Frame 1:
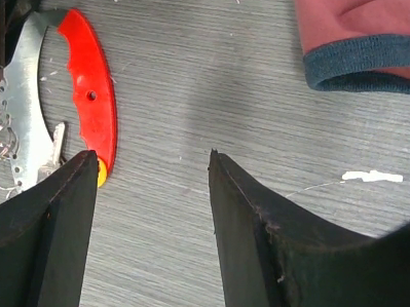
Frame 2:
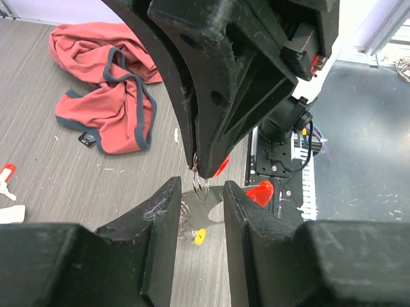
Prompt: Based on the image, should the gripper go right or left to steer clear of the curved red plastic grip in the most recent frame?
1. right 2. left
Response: 2

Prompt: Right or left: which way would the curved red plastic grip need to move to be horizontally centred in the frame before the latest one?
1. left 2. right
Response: 2

